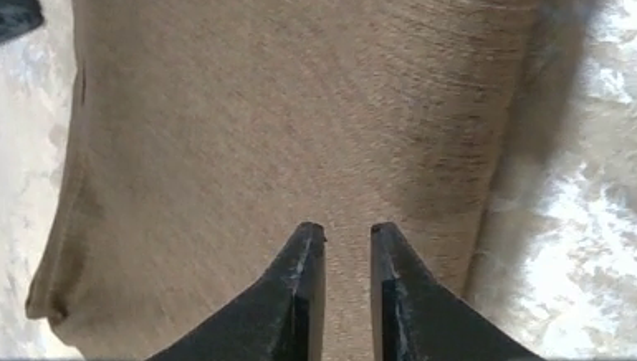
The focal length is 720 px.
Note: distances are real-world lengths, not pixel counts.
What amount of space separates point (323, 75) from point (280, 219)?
58 millimetres

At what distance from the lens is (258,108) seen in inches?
9.31

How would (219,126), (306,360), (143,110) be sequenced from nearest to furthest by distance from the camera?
(306,360) → (219,126) → (143,110)

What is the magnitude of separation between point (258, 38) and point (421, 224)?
87 millimetres

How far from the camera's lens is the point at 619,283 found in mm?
154

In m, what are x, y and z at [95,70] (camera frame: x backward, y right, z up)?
(-0.325, -0.099, 0.049)

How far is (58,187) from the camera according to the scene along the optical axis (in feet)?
1.361

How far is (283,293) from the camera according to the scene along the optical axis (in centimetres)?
10.2

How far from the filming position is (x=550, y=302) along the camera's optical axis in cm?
16.9

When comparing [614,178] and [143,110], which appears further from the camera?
[143,110]

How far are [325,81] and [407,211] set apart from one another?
0.153ft

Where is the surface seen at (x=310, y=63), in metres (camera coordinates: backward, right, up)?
(-0.208, -0.002, 0.034)

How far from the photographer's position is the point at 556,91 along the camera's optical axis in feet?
0.510

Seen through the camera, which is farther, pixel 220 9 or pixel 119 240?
pixel 119 240

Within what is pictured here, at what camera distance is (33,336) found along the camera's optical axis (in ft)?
1.709

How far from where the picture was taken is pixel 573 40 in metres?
0.150

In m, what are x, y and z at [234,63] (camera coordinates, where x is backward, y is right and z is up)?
(-0.243, -0.028, 0.039)

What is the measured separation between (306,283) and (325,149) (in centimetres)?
10.5

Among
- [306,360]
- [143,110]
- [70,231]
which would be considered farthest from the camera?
[70,231]

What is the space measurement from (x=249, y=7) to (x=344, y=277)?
0.090 m

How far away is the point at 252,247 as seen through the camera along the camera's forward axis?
26.0 cm

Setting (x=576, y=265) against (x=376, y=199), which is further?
(x=376, y=199)

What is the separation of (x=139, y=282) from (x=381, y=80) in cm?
20.5
